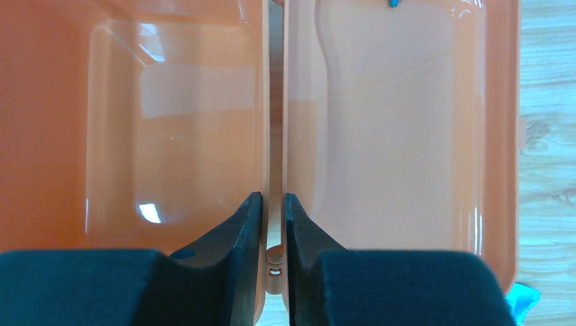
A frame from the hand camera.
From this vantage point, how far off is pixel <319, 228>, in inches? ~3.8 inches
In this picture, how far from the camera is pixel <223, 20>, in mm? ~238 millimeters
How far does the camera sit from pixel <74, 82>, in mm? ~223 millimeters
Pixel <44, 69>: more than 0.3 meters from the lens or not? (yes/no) No
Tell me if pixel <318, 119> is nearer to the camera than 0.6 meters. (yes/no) Yes
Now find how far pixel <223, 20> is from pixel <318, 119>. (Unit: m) ~0.112 meters
